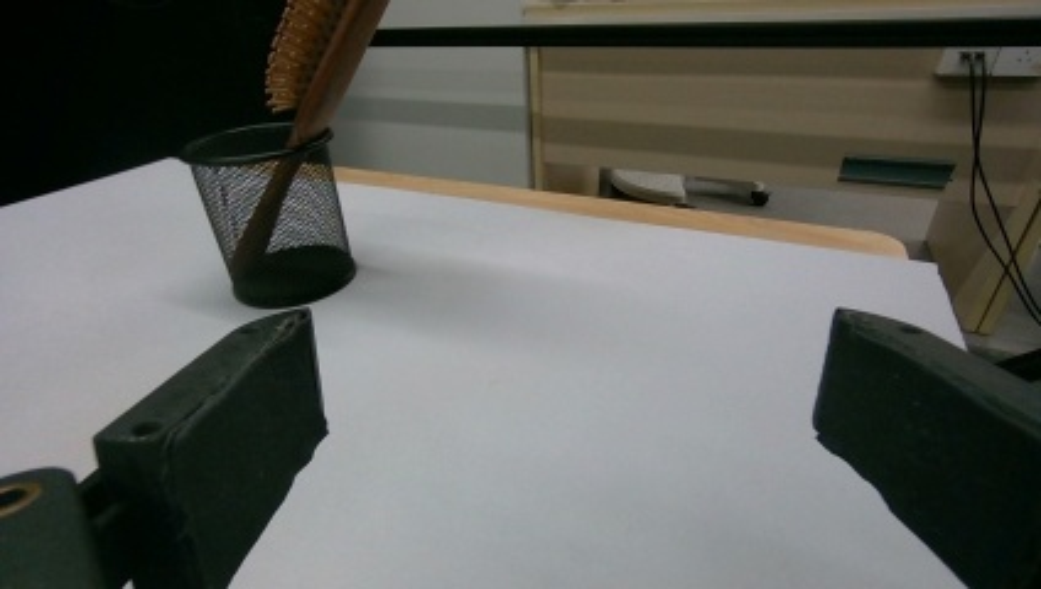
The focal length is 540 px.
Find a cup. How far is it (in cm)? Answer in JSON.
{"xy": [300, 268], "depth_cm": 33.5}
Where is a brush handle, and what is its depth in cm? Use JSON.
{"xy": [254, 244], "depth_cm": 31.9}
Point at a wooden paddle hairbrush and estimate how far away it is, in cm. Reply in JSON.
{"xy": [327, 28], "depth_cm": 29.0}
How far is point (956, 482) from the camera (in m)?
0.069
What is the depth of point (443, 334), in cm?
30.4
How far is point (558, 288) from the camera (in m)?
0.343
